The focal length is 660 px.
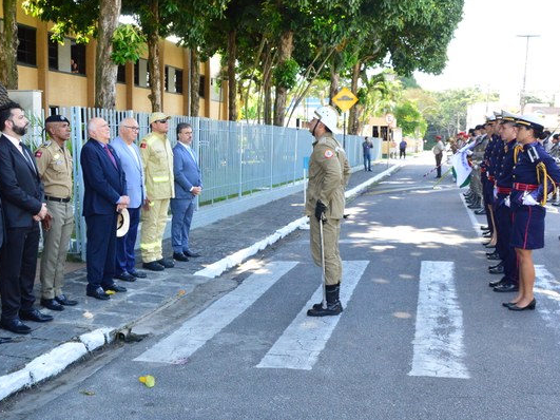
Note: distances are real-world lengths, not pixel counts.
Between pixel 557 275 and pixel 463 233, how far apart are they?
398cm

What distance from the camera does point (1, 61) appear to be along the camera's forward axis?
1331 centimetres

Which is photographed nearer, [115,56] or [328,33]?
[115,56]

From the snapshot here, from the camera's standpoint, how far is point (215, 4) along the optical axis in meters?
16.6

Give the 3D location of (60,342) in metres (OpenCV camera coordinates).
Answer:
(-1.93, 1.16, 5.70)

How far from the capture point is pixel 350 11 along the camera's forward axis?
63.6 ft

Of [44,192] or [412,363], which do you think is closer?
[412,363]

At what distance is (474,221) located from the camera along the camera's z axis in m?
14.9

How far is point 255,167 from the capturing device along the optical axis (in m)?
18.2

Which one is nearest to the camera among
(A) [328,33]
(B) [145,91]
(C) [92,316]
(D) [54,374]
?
(D) [54,374]

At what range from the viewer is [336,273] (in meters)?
6.99

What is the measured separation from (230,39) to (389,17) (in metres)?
5.26

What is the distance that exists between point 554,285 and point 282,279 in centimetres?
342

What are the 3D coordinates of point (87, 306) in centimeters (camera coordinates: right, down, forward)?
(-206, 103, 694)

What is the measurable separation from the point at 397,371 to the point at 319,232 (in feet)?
7.04

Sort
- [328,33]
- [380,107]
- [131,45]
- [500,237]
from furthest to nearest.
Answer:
1. [380,107]
2. [328,33]
3. [131,45]
4. [500,237]

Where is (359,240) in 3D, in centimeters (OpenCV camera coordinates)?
(145, 56, 1235)

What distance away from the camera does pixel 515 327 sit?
6583 mm

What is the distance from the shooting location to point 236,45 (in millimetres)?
24790

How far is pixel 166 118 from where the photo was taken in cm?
920

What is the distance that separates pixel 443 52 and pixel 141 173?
31.2 meters

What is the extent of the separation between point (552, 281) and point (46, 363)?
644 cm

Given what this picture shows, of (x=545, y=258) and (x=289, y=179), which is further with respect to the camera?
(x=289, y=179)
